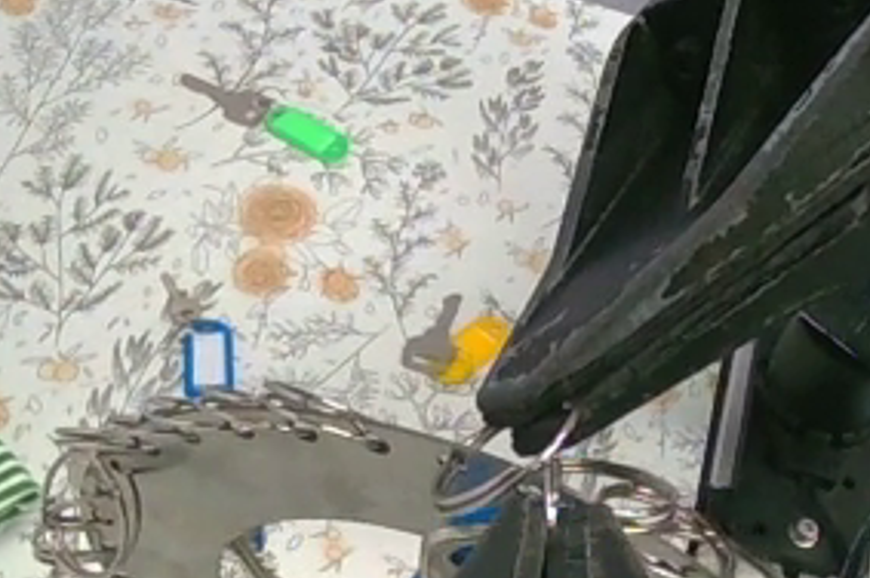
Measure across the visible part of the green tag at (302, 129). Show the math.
Actual span ≈ 5.0 cm
Endpoints: (271, 110), (344, 156)
Span in the image = sqrt((344 - 271)^2 + (156 - 110)^2) = 86 px
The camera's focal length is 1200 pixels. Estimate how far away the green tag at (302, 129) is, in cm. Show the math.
Depth = focal length * actual span / span in the image = 1200 * 5.0 / 86 = 69.8 cm
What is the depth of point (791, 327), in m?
0.571
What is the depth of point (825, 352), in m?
0.549
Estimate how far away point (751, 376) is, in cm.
60.3
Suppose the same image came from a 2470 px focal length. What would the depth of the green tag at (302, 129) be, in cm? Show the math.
Depth = focal length * actual span / span in the image = 2470 * 5.0 / 86 = 143.6 cm
